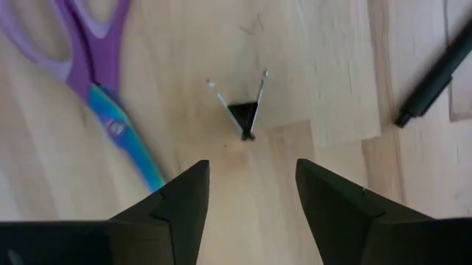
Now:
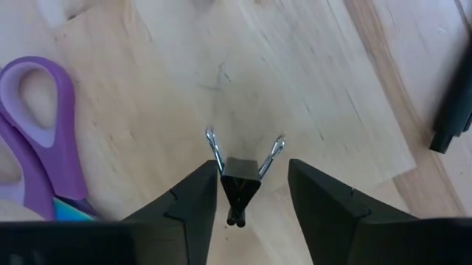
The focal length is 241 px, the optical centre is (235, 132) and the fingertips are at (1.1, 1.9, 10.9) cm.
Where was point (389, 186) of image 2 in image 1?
[357, 145]
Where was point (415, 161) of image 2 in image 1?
[381, 132]
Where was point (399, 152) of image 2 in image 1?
[372, 121]
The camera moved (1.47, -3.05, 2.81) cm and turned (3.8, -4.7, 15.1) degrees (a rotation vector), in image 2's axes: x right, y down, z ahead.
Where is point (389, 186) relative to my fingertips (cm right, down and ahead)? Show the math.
Same point in image 1: (357, 145)
Lens distortion: small
Without the rotation = (357, 145) rotated by (-3.8, 4.7, -15.1) degrees = (384, 125)
Parallax in y = 125 - 186 = -61 px
Pixels from centre = 125 - 132 = -7 px
Depth = (focal length * move down - pixels from centre * move ahead) / parallax = (241 * (-3.05) - (-7) * 2.81) / (-61) = (-735.05 - (-19.67)) / (-61) = -715.38 / (-61) = 11.7 cm
Right of the camera = (x - centre x) * depth / focal length = (389 - 235) * 11.7 / 241 = 7.5 cm
Down from the camera = (y - centre y) * depth / focal length = (186 - 132) * 11.7 / 241 = 2.6 cm
From the fingertips = (right, down, depth) - fingertips = (7.5, 2.6, 11.7) - (1.1, 1.9, 10.9) = (6.4, 0.7, 0.8) cm
If I closed now, would that point be between the fingertips? no
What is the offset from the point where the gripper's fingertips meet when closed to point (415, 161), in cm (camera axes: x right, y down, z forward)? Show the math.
Same point in image 1: (381, 132)
Lens distortion: small
Without the rotation = (381, 132) rotated by (-3.8, 4.7, -15.1) degrees = (405, 106)
Parallax in y = 106 - 161 = -55 px
Pixels from centre = 106 - 132 = -26 px
Depth = (focal length * move down - pixels from centre * move ahead) / parallax = (241 * (-3.05) - (-26) * 2.81) / (-55) = (-735.05 - (-73.06)) / (-55) = -661.99 / (-55) = 12.0 cm
Right of the camera = (x - centre x) * depth / focal length = (415 - 235) * 12.0 / 241 = 9.0 cm
Down from the camera = (y - centre y) * depth / focal length = (161 - 132) * 12.0 / 241 = 1.4 cm
From the fingertips = (right, down, depth) - fingertips = (9.0, 1.4, 12.0) - (1.1, 1.9, 10.9) = (7.9, -0.5, 1.1) cm
If I closed now, would that point be between the fingertips? no
